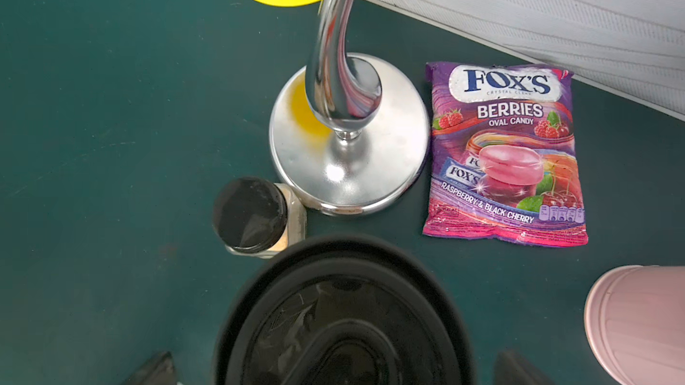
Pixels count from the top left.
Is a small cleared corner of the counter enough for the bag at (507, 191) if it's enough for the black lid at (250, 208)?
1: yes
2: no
2
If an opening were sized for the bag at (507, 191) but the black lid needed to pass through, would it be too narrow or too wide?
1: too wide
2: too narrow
1
